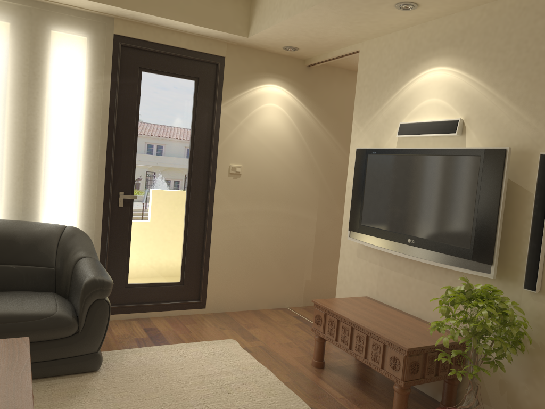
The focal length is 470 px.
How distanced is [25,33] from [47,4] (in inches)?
11.4

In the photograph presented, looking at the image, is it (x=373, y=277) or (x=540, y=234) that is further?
(x=373, y=277)

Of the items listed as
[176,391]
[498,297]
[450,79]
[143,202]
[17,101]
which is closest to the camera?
[498,297]

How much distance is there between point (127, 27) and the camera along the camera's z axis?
3.98 metres

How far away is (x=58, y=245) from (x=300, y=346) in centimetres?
209

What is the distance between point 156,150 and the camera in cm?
428

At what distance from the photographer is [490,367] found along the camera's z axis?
8.38 ft

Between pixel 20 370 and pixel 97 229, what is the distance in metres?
2.09

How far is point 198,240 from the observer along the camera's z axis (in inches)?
178

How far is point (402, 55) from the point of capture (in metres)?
3.60

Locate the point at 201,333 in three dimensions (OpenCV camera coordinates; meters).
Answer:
(-0.61, 1.11, 4.05)

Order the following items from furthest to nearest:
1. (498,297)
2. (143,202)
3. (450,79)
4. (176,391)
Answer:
(143,202)
(450,79)
(176,391)
(498,297)

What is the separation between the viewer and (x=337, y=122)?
5122 millimetres

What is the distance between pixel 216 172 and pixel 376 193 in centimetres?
161

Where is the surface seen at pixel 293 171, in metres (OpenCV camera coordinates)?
(0.22, -0.35, 4.92)

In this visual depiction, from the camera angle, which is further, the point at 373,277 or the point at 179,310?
the point at 179,310

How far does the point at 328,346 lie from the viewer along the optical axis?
4011mm

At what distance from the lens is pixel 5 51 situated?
11.8ft

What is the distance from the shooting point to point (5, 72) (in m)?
3.60

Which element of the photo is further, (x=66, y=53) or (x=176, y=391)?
(x=66, y=53)

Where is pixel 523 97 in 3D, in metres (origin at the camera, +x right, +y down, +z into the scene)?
(1.45, -0.62, 2.72)

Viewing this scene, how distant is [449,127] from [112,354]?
2863mm

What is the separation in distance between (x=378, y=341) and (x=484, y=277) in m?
0.76
